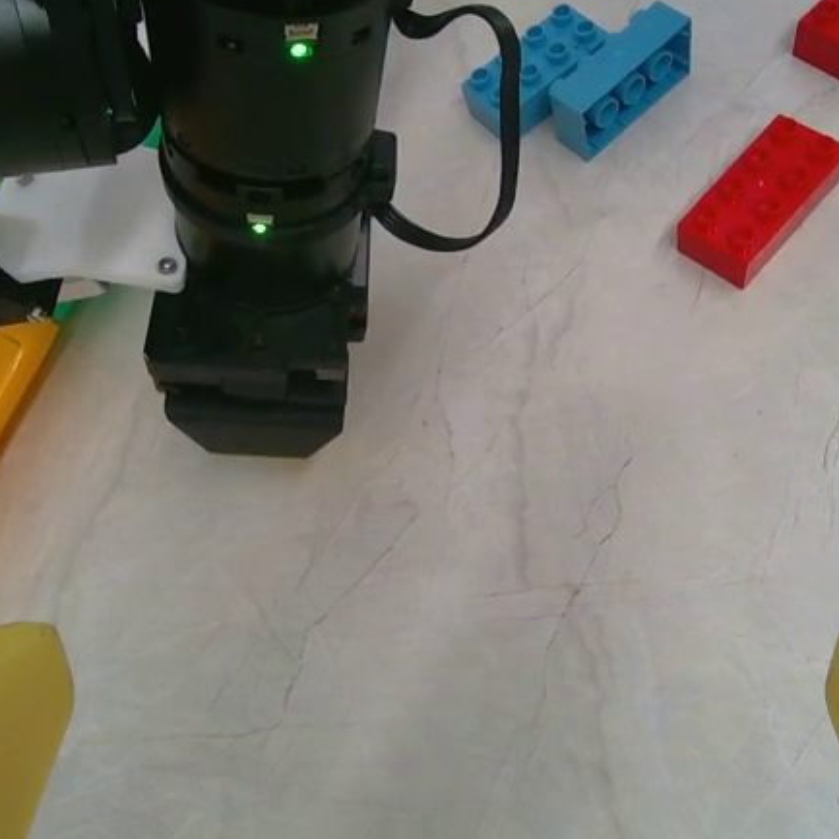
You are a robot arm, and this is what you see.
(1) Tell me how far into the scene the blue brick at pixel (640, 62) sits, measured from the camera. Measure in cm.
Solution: 31.0 centimeters
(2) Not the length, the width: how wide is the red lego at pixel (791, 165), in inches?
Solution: 1.3 inches
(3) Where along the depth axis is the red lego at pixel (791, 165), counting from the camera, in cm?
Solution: 28.7 centimeters
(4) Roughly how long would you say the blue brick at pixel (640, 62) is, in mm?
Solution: 70 millimeters
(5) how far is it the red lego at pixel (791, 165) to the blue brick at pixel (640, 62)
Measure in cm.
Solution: 7.4 centimeters
